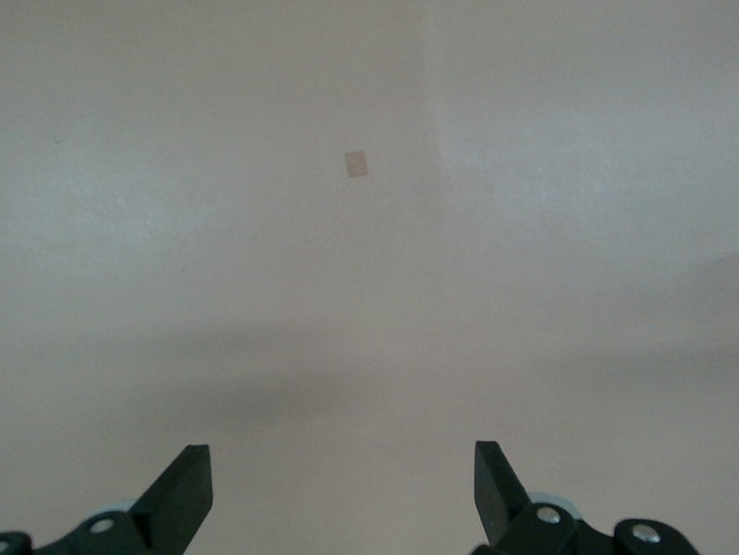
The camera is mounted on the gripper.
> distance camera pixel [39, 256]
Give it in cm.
Approx. 56.0 centimetres.
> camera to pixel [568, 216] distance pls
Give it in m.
Approx. 0.527 metres.
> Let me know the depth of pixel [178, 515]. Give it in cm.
Approx. 12.5 centimetres.
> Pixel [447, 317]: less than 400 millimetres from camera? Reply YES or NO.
NO.
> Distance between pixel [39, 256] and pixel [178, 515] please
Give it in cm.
Approx. 57.7 centimetres.
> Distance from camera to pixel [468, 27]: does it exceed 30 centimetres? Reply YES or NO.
YES.
